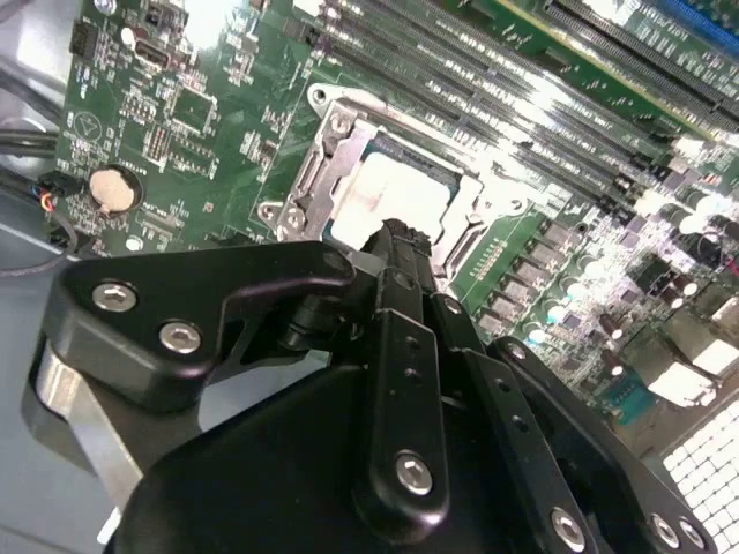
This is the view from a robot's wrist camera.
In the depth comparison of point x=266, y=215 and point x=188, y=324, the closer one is point x=188, y=324.
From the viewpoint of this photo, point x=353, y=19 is 6.6 inches away.
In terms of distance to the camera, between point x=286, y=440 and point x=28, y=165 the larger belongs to point x=28, y=165.
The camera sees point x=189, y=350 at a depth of 2.7 inches.
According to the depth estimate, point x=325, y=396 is 3.1 inches from the camera.
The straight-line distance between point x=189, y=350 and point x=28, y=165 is 8.6 inches.
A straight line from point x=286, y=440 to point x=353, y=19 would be 6.1 inches long.
